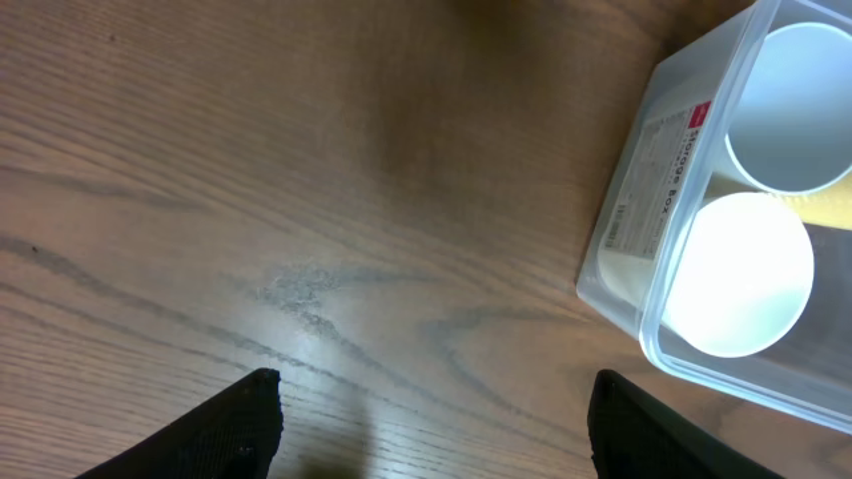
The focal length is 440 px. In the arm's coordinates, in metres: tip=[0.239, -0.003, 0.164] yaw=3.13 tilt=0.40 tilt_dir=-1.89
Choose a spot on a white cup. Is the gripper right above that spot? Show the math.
White cup: at (788, 140)
Going straight down, the gripper lands at: (396, 275)
Error right in the picture ≈ 0.205 m
Error up in the picture ≈ 0.080 m
Picture right, in the arm's axes = (cos(yaw), sin(yaw)) = (cos(3.13), sin(3.13)) = (-1.000, 0.012)
Picture up, in the arm's axes = (-sin(yaw), cos(yaw)) = (-0.012, -1.000)
Move = error right × picture right + error up × picture up = 0.205 × (-1.000, 0.012) + 0.080 × (-0.012, -1.000) = (-0.206, -0.078) m
Target = tip + move = (0.239, -0.003) + (-0.206, -0.078) = (0.033, -0.081) m
Distance to move = √((-0.206)² + (-0.078)²) = 0.220 m
Lined up (within 0.02 m)? 0.220 ≥ 0.02, so no
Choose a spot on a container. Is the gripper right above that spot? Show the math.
Container: at (663, 140)
Going straight down, the gripper lands at: (396, 275)
Error right in the picture ≈ 0.136 m
Error up in the picture ≈ 0.079 m
Picture right, in the arm's axes = (cos(yaw), sin(yaw)) = (cos(3.13), sin(3.13)) = (-1.000, 0.012)
Picture up, in the arm's axes = (-sin(yaw), cos(yaw)) = (-0.012, -1.000)
Move = error right × picture right + error up × picture up = 0.136 × (-1.000, 0.012) + 0.079 × (-0.012, -1.000) = (-0.137, -0.077) m
Target = tip + move = (0.239, -0.003) + (-0.137, -0.077) = (0.102, -0.080) m
Distance to move = √((-0.137)² + (-0.077)²) = 0.157 m
Lined up (within 0.02 m)? 0.157 ≥ 0.02, so no
